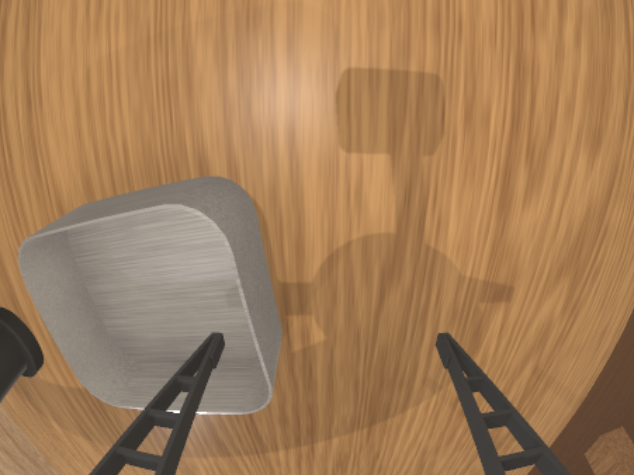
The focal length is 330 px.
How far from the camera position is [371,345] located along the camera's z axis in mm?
247

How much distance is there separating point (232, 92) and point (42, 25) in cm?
17.2

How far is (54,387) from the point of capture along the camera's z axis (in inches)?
11.65

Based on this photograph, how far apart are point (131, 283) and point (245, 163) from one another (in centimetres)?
13.0

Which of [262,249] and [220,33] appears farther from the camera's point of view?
[262,249]

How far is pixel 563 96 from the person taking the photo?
0.549 feet

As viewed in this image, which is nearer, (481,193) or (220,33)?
(220,33)

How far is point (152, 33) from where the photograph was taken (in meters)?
0.16

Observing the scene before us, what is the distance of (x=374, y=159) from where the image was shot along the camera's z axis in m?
0.19

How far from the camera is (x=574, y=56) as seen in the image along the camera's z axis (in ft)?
0.51

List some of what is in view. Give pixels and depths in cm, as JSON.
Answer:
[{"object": "bin", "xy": [159, 293], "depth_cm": 23.0}]

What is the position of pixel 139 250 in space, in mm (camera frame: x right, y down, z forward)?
(-127, 8, 216)

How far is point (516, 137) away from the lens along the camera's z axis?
18.2 cm

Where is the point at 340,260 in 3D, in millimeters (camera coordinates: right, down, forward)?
(16, 15, 219)

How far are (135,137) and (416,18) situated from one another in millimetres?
186

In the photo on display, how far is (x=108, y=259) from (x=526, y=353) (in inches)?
14.38

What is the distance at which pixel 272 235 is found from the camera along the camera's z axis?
213mm
